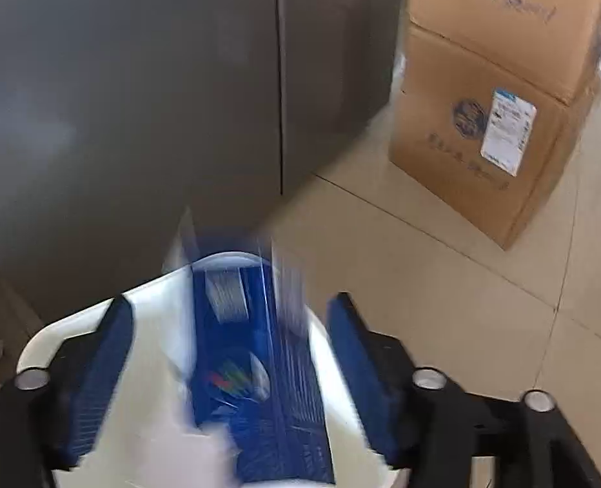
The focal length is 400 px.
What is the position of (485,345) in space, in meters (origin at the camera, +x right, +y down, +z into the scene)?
(0.295, 0.163, 0.564)

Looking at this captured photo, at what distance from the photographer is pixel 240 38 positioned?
0.399 metres

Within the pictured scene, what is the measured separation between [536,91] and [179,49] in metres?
0.500

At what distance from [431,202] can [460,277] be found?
178 mm

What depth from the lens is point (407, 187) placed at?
0.775m

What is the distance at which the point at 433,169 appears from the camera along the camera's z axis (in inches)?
29.15

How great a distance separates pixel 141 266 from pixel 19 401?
414 millimetres

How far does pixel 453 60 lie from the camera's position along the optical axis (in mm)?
577

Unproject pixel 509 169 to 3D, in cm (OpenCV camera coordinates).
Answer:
(35.7, -11.4, 59.7)

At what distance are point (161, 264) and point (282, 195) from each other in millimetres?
263

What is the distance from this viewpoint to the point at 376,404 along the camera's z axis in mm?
82

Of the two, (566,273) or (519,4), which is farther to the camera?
(566,273)

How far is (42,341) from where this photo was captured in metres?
0.254

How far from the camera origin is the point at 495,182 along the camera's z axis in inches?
24.90

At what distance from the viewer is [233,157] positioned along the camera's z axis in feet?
1.634

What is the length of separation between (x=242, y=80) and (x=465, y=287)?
0.481 meters

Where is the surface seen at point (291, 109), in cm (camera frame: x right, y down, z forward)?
(-1.0, -19.6, 56.3)

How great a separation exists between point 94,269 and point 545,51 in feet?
2.164

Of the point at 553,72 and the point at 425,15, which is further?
the point at 425,15

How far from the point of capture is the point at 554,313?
59.8 cm

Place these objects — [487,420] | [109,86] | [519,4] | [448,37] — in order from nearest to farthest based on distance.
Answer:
[487,420]
[109,86]
[519,4]
[448,37]

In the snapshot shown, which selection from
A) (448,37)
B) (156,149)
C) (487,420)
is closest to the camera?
(487,420)
